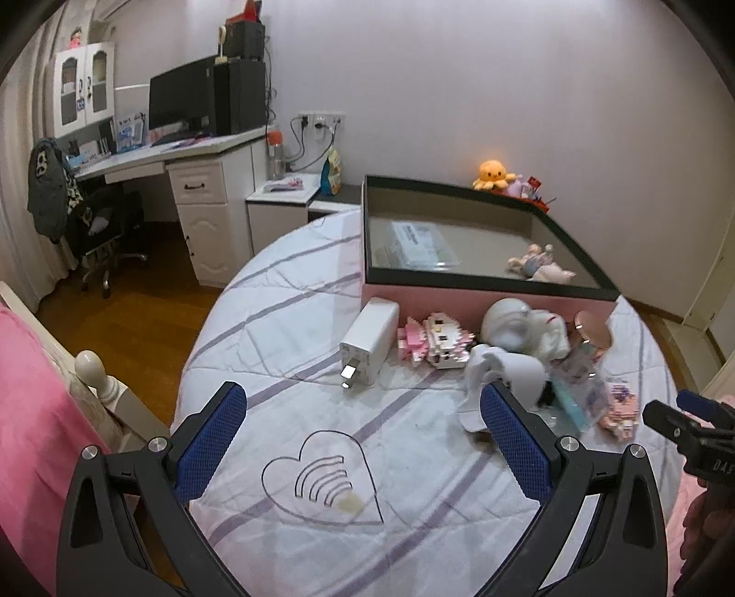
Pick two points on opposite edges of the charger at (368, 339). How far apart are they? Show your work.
Physical size ≈ 6.7 cm
Edge pixels: (345, 388), (387, 300)
Apparent size = √((387 - 345)² + (388 - 300)²) = 98 px
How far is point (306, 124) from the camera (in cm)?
120.1
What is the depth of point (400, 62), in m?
0.956
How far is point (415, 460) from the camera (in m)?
0.144
